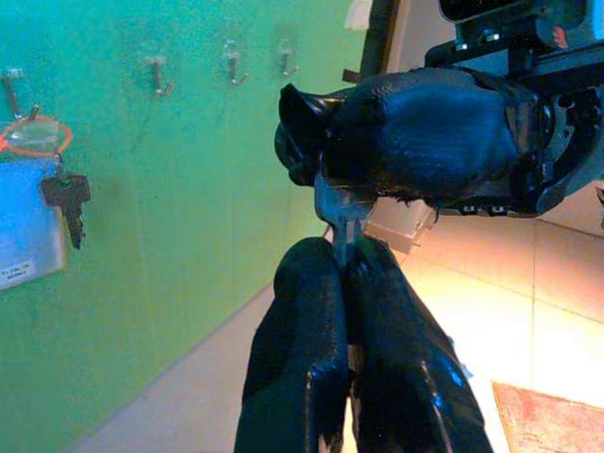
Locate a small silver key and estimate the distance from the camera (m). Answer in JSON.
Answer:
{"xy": [337, 213], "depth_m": 0.081}

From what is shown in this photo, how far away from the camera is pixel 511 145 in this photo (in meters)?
0.087

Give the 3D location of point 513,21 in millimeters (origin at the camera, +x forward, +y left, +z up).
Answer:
(112, -61, 61)

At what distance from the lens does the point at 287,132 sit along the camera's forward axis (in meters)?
0.077

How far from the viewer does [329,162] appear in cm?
7.4

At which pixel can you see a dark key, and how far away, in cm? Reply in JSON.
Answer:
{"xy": [65, 197], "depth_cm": 25.0}

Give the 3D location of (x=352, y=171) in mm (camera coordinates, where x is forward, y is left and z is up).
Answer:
(72, -9, 10)

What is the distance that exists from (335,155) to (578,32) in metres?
0.096

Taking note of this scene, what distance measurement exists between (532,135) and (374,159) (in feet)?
0.213

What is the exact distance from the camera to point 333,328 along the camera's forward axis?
0.211ft

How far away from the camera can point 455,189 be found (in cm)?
7.7

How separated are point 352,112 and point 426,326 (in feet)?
0.130

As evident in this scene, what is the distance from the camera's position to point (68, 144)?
9.79 inches

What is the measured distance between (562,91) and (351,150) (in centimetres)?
7.6

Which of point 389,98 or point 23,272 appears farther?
point 23,272

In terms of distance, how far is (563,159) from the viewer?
0.386ft

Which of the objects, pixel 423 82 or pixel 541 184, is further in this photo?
pixel 541 184

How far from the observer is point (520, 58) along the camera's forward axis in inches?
4.27
